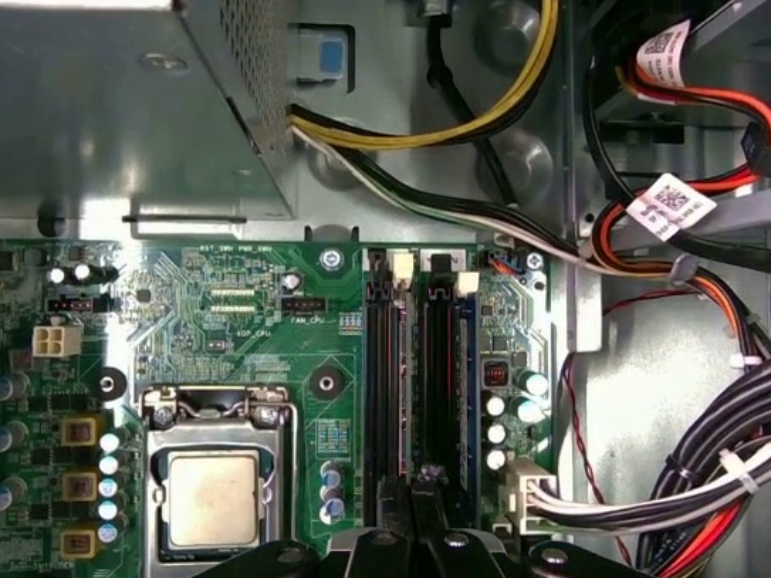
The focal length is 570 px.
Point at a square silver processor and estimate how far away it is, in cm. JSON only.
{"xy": [213, 484], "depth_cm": 18.8}
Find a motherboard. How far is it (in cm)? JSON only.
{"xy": [146, 411], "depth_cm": 19.0}
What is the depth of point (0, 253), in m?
0.19
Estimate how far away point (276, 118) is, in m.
0.14
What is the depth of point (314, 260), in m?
0.20
